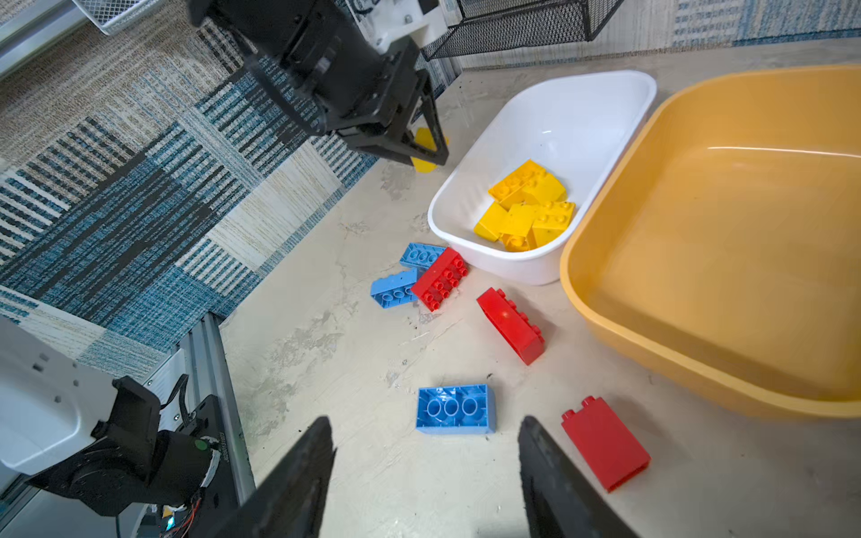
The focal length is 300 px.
Input: How far do you reckon the red brick located at (606, 446) is from the blue brick located at (453, 410) (centimetres)?
Output: The distance is about 11.6 cm.
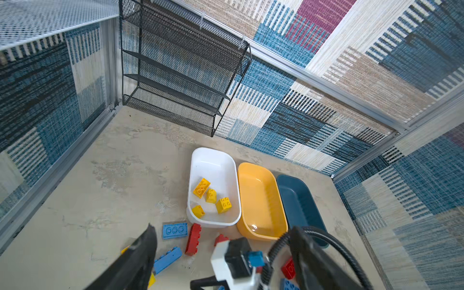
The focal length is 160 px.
Input: How far do you reckon the yellow-orange container located at (261, 200) is from the white container located at (213, 153) (centimetres)?
Output: The distance is about 24.5 cm.
